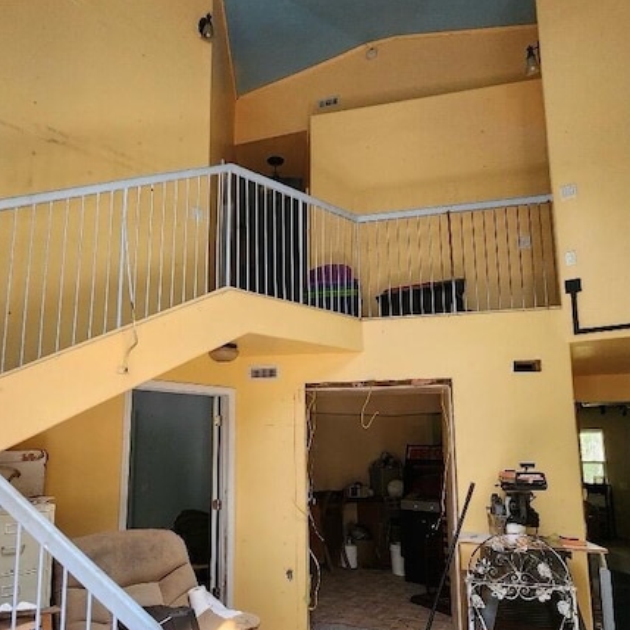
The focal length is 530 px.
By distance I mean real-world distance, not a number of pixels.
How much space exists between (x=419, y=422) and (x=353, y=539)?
2009 millimetres

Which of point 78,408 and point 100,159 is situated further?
point 100,159

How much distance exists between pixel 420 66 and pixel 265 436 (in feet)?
15.4

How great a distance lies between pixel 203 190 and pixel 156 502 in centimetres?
349

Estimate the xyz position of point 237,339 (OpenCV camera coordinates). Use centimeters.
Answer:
(-62, 20, 416)

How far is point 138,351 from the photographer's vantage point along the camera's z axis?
3.09m

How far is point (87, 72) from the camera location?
4.65m

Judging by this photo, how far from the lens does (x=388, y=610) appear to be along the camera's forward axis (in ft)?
17.4

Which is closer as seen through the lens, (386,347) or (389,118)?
(386,347)

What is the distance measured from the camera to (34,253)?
3.90m

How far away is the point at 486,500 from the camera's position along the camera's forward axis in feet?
14.4

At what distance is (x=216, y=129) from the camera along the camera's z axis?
571 cm

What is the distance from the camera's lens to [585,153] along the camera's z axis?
4600mm

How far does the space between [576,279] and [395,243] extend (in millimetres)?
2044

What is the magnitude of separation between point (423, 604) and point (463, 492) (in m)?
1.91

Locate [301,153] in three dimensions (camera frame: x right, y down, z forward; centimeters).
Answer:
(-20, -210, 729)

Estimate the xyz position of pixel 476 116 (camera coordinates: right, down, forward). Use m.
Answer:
(1.71, -2.10, 6.16)

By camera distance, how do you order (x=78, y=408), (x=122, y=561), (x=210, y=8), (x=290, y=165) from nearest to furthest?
(x=78, y=408)
(x=122, y=561)
(x=210, y=8)
(x=290, y=165)

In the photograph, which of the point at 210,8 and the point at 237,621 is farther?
the point at 210,8

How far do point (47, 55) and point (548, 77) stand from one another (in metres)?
4.17

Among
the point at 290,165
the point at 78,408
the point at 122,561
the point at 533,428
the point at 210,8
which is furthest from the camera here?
the point at 290,165

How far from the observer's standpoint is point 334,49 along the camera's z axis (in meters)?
6.77

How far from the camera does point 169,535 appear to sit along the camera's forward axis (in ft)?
12.0
